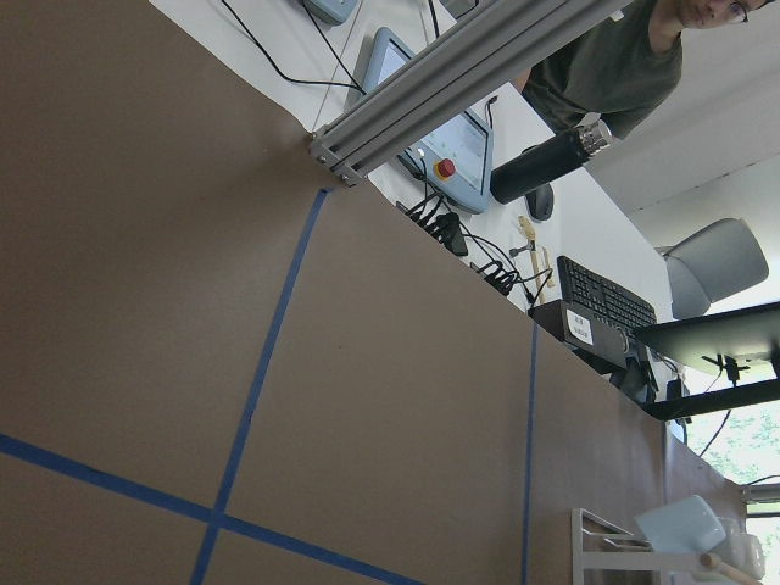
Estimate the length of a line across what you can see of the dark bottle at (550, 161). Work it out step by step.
Actual size ≈ 6.5 cm
Endpoints: (542, 144), (558, 177)
Size in pixels = √((558 - 542)² + (177 - 144)²) = 37 px
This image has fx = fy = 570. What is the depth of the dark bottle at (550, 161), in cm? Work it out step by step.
Depth = focal length × actual size / size in pixels = 570 × 6.5 / 37 = 100.1 cm
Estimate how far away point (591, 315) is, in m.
1.077
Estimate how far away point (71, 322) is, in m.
0.398
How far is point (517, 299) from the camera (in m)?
1.035
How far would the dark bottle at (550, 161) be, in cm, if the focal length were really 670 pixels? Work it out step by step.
Depth = focal length × actual size / size in pixels = 670 × 6.5 / 37 = 117.7 cm
